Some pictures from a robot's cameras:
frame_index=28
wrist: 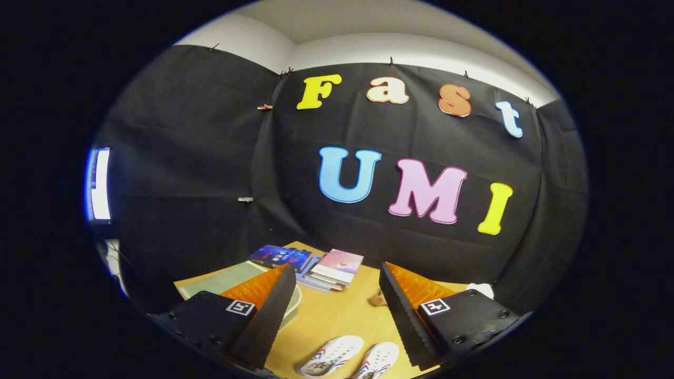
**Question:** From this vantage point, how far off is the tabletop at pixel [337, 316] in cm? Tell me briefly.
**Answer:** About 44.4 cm.

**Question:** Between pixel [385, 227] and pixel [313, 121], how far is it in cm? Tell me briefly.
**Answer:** Estimated: 86.8 cm.

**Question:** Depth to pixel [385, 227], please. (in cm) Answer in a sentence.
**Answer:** It's about 87.8 cm away.

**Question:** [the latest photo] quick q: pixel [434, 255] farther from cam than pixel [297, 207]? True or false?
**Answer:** false

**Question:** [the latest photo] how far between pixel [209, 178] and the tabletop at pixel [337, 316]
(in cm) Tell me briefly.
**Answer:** Just about 105.7 cm.

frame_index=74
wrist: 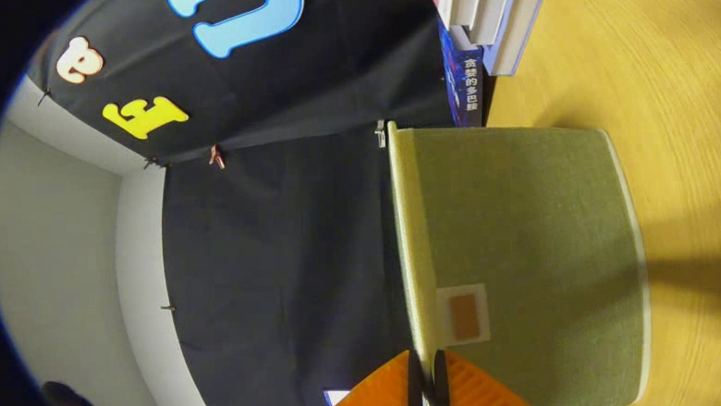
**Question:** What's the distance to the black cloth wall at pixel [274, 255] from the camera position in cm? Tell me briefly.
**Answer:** Close to 112.8 cm.

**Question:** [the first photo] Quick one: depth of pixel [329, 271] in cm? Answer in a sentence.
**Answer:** It's about 60.6 cm away.

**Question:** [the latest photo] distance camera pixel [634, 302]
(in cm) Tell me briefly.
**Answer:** Somewhere near 13.4 cm.

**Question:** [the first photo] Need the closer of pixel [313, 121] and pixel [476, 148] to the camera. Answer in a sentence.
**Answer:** Pixel [476, 148] is the nearer one.

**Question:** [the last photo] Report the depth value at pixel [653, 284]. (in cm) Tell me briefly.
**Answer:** About 13.2 cm.

